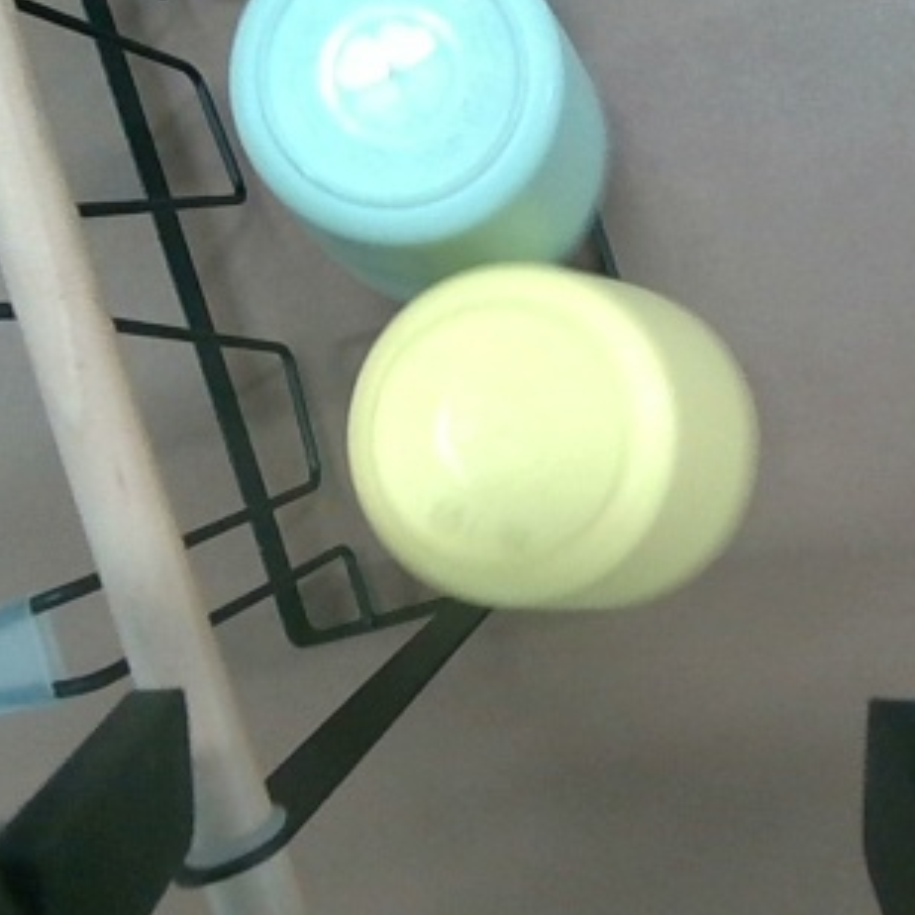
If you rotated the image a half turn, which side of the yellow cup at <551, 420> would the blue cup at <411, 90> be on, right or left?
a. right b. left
a
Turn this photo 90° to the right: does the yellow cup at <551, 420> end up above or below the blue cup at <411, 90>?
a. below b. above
a
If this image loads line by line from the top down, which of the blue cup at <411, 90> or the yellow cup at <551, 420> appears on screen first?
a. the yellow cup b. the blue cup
b
